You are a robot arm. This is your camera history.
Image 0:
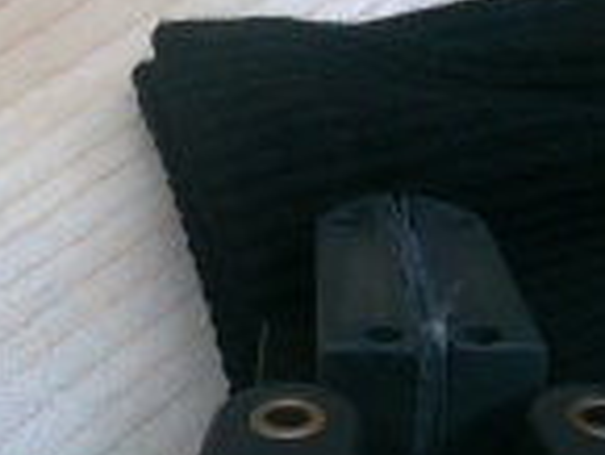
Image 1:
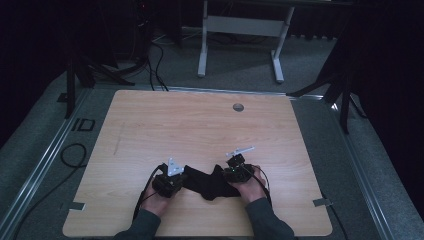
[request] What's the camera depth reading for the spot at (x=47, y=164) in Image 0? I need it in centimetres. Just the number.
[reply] 13.1
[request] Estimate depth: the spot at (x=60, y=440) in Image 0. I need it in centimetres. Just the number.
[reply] 11.3
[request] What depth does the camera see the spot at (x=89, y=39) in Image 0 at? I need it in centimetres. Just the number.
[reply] 14.1
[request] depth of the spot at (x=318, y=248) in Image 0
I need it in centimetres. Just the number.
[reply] 8.7
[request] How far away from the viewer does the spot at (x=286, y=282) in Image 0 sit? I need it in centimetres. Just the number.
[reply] 10.0
